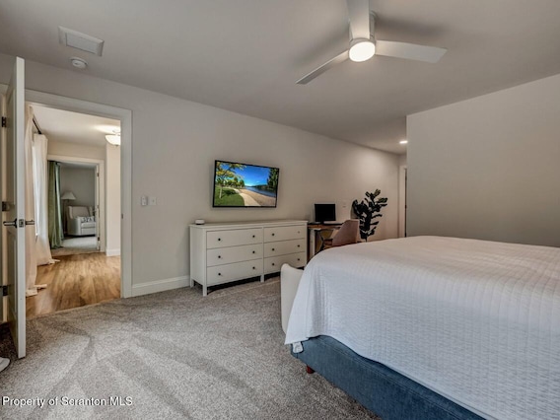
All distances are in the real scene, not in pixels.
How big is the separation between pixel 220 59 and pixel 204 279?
2245 millimetres

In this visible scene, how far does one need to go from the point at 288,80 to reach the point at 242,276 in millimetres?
2326

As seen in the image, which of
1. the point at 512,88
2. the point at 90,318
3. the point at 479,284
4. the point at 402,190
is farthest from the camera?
the point at 402,190

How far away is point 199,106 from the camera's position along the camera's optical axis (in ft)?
11.0

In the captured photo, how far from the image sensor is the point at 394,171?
646cm

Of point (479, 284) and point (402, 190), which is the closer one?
point (479, 284)

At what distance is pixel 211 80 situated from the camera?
273 cm

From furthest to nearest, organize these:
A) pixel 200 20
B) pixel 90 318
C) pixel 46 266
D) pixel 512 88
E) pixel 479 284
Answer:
1. pixel 46 266
2. pixel 512 88
3. pixel 90 318
4. pixel 200 20
5. pixel 479 284

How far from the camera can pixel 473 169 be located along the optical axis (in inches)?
129

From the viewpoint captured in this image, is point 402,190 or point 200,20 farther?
point 402,190

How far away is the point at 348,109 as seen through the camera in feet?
11.7

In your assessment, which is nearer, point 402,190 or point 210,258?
point 210,258

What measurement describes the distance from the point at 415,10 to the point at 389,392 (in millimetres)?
2240

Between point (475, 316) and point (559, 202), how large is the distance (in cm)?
282

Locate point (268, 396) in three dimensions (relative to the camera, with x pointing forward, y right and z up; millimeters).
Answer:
(1428, -62, -1017)

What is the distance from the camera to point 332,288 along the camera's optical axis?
1394mm

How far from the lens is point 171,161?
3.17 m

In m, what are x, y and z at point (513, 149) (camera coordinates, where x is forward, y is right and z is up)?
(2.96, 2.61, 0.68)

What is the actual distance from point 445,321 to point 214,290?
264 cm

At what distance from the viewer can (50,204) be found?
21.2 ft

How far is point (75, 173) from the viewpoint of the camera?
8.43 metres

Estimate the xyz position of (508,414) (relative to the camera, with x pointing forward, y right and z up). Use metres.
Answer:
(0.87, 0.75, -0.67)

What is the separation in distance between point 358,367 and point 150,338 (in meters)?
1.60
